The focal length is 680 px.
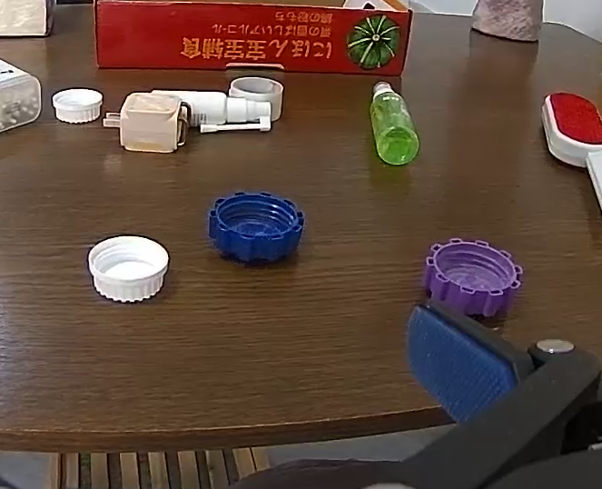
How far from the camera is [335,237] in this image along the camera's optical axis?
0.414 metres

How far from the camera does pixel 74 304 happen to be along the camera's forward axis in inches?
13.04

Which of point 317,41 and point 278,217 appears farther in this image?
point 317,41

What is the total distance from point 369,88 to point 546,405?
0.601m

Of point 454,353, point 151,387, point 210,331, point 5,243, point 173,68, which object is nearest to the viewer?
point 454,353

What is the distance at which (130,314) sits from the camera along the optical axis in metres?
0.331

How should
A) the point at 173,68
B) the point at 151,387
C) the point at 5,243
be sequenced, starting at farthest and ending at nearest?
the point at 173,68, the point at 5,243, the point at 151,387

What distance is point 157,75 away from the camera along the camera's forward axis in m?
0.639

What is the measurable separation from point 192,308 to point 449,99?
0.411 m

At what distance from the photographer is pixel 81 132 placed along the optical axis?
1.660 ft

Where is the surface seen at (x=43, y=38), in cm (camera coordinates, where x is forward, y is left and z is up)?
(73.0, 30.1, 23.9)

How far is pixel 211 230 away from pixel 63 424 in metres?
0.151

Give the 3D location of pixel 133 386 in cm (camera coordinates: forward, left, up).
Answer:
(29.1, 7.2, -6.4)

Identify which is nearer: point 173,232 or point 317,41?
point 173,232

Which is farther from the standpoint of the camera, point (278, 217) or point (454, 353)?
point (278, 217)

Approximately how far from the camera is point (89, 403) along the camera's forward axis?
277 millimetres

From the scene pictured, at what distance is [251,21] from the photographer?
0.644 meters

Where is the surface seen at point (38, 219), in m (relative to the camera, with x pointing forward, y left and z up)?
(0.395, 0.160, 0.013)

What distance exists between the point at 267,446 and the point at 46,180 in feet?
0.837

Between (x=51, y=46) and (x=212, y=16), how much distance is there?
208 millimetres

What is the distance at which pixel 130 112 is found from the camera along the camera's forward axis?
475 millimetres

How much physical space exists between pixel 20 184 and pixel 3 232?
62mm

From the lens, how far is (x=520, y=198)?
0.485 m
